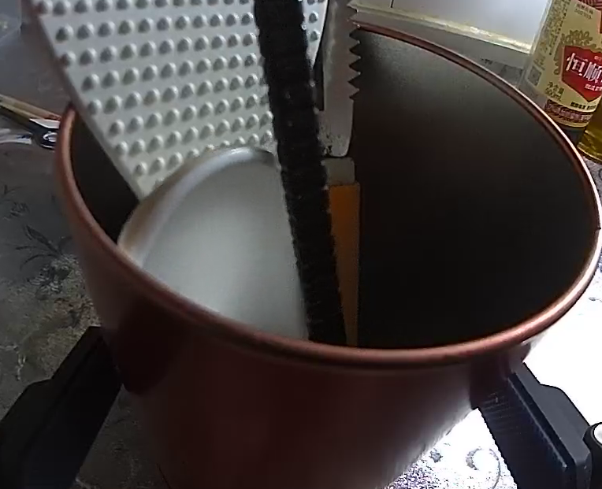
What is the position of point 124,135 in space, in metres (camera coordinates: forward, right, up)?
(0.073, -0.028, 0.017)

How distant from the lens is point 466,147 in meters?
0.11

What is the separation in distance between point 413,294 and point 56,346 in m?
0.14

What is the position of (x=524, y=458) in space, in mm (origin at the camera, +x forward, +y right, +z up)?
(80, 43, -42)

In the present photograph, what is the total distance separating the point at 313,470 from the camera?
0.08 meters

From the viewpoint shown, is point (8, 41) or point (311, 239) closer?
point (311, 239)

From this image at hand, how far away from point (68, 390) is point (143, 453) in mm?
88

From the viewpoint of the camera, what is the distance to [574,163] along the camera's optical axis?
0.287 ft

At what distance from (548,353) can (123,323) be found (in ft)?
0.69

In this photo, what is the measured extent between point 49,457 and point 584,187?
4.42 inches

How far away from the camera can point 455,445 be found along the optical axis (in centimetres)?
17.7

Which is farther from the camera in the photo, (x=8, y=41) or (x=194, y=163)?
(x=8, y=41)

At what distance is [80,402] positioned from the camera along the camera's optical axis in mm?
88

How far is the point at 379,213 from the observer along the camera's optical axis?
13.4 centimetres

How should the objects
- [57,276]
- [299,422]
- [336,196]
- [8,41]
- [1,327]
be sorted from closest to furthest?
1. [299,422]
2. [336,196]
3. [1,327]
4. [57,276]
5. [8,41]

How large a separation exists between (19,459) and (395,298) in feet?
0.36

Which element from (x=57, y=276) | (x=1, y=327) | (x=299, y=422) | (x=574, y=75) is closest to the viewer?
(x=299, y=422)

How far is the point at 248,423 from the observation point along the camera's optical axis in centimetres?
6.7

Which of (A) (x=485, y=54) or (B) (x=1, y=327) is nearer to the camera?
(B) (x=1, y=327)

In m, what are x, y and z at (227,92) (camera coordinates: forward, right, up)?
(0.083, -0.013, 0.027)

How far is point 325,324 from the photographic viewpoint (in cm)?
8.5

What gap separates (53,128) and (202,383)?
9.36 inches

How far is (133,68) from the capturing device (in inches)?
2.74
